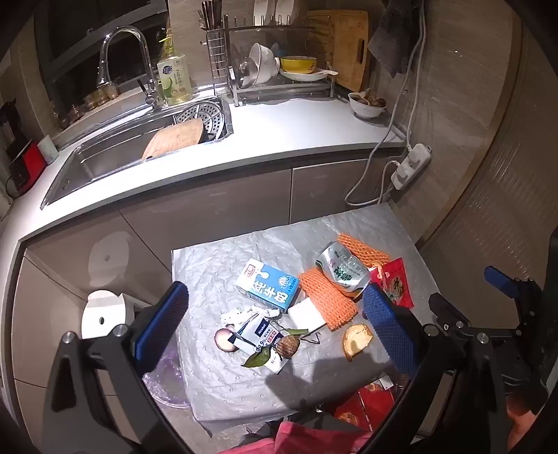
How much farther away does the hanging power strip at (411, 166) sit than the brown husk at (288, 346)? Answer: Behind the brown husk at (288, 346), at a greater camera distance, sits the hanging power strip at (411, 166), by 15.0 centimetres.
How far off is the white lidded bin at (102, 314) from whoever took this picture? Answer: The camera depth at the white lidded bin at (102, 314) is 61.2 centimetres.
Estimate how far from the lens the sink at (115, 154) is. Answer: The camera sees the sink at (115, 154) at a depth of 70.8 centimetres.
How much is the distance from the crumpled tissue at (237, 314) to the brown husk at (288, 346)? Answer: In the real scene, the crumpled tissue at (237, 314) and the brown husk at (288, 346) are separated by 11.0 centimetres, point to point.
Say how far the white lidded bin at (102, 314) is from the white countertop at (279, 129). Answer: Taking depth into account, the white lidded bin at (102, 314) and the white countertop at (279, 129) are 94.4 centimetres apart.
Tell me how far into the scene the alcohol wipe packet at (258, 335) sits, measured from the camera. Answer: Measured from the camera, the alcohol wipe packet at (258, 335) is 34.2 centimetres away.
